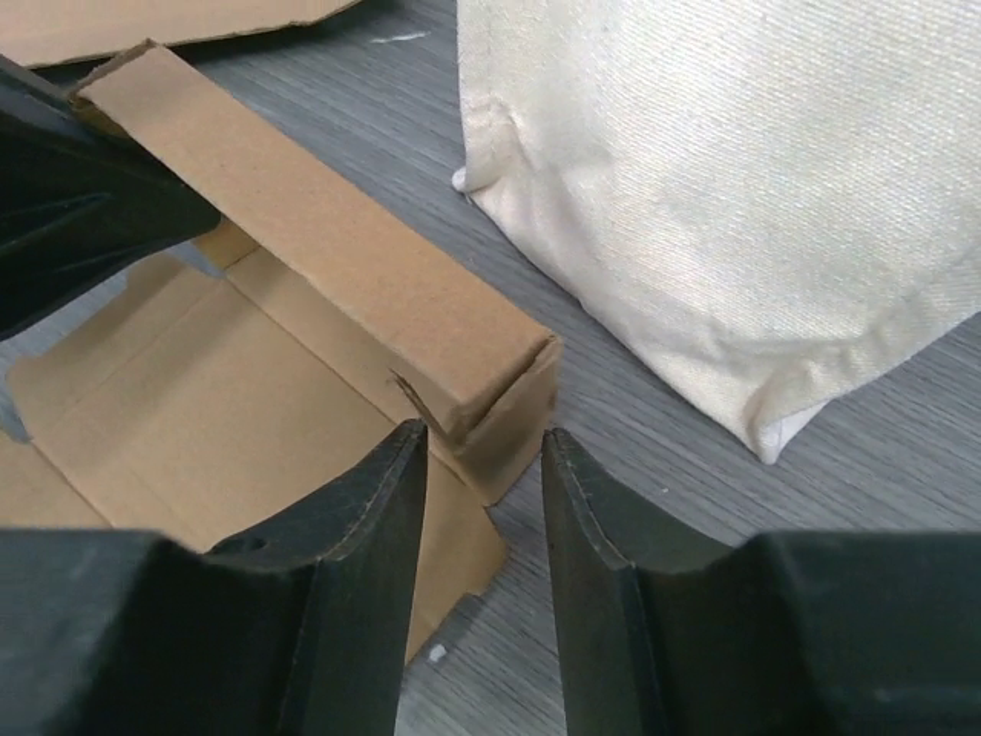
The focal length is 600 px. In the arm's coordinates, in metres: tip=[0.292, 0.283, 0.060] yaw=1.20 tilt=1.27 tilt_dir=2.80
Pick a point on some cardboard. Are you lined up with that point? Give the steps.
Cardboard: at (209, 397)
Going straight down, the gripper lands at: (481, 439)
Offset right in the picture ≈ -0.096 m
Offset up in the picture ≈ 0.026 m
Picture right, in the arm's axes = (cos(yaw), sin(yaw)) = (cos(1.20), sin(1.20)) = (0.362, 0.932)
Picture up, in the arm's axes = (-sin(yaw), cos(yaw)) = (-0.932, 0.362)
Move = offset right · picture right + offset up · picture up = -0.096 · (0.362, 0.932) + 0.026 · (-0.932, 0.362) = (-0.059, -0.080) m
Goal = tip + move = (0.292, 0.283) + (-0.059, -0.080) = (0.233, 0.203) m
Length of the move = √((-0.059)² + (-0.080)²) = 0.099 m
Lined up (within 0.02 m)? 0.099 ≥ 0.02, so no
